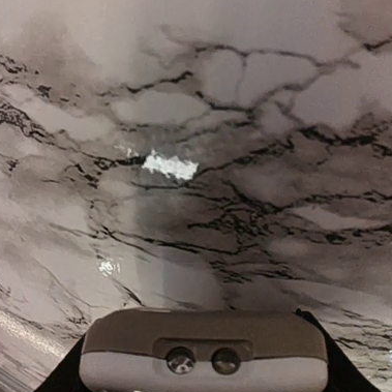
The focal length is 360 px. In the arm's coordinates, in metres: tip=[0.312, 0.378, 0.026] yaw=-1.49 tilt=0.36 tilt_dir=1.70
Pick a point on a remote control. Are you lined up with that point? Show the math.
Remote control: at (204, 337)
Going straight down, the gripper lands at: (216, 296)
Gap right in the image ~ 0.008 m, after correcting for the viewing angle (in raw pixels, the point is left of the landing spot)
Gap up in the image ~ 0.031 m, after correcting for the viewing angle (in raw pixels, the point is below the landing spot)
Image right, in the arm's axes = (cos(yaw), sin(yaw)) = (cos(-1.49), sin(-1.49)) = (0.081, -0.997)
Image up, in the arm's axes = (-sin(yaw), cos(yaw)) = (0.997, 0.081)
Move = gap right * image right + gap up * image up = 0.008 * (0.081, -0.997) + 0.031 * (0.997, 0.081) = (0.032, -0.005) m
Goal = tip + move = (0.312, 0.378) + (0.032, -0.005) = (0.344, 0.373) m
Length of the move = sqrt(0.032**2 + (-0.005)**2) = 0.032 m
Lined up (within 0.02 m)? 0.032 >= 0.02, so no
